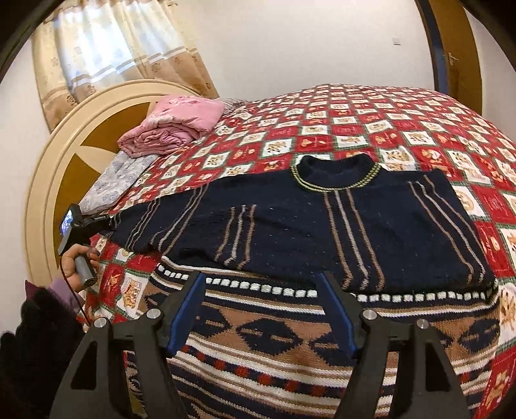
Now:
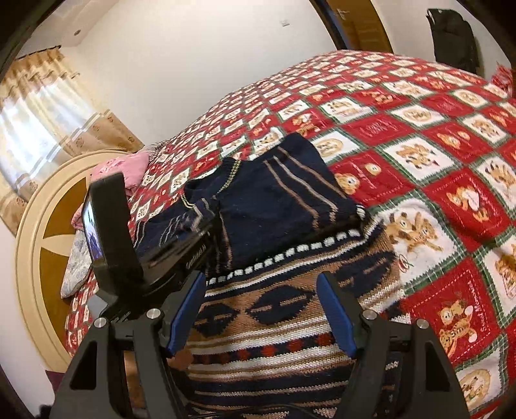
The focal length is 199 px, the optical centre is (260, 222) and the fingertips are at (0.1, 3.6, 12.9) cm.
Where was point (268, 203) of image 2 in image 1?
[420, 233]
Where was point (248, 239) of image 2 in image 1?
[403, 264]
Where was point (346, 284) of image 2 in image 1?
[473, 338]
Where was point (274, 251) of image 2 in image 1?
[429, 289]
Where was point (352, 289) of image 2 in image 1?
[476, 343]
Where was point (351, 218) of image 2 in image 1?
[488, 284]
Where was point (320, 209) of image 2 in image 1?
[473, 265]
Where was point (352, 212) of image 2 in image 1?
[492, 279]
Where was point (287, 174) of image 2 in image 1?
[438, 211]
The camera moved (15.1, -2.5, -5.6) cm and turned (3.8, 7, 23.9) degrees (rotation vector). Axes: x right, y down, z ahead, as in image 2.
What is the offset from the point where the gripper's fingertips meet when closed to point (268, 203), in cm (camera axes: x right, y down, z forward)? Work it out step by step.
In image 1: (420, 233)
Lens distortion: too large to triangulate
Estimated depth ≈ 25.8 cm
Right of the camera = (x - centre x) · depth / focal length = (268 - 260) · 25.8 / 199 = 1.0 cm
Down from the camera = (y - centre y) · depth / focal length = (203 - 222) · 25.8 / 199 = -2.5 cm
From the fingertips = (right, down, depth) - fingertips = (1.0, -2.5, 25.8) - (0.1, 3.6, 12.9) = (0.9, -6.1, 12.9) cm
If I closed now, would that point be between the fingertips? no
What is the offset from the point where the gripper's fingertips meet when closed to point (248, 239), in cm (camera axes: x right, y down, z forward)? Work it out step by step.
In image 1: (403, 264)
Lens distortion: too large to triangulate
Estimated depth ≈ 23.7 cm
Right of the camera = (x - centre x) · depth / focal length = (248 - 260) · 23.7 / 199 = -1.4 cm
Down from the camera = (y - centre y) · depth / focal length = (239 - 222) · 23.7 / 199 = 2.0 cm
From the fingertips = (right, down, depth) - fingertips = (-1.4, 2.0, 23.7) - (0.1, 3.6, 12.9) = (-1.5, -1.6, 10.8) cm
If I closed now, would that point be between the fingertips? no
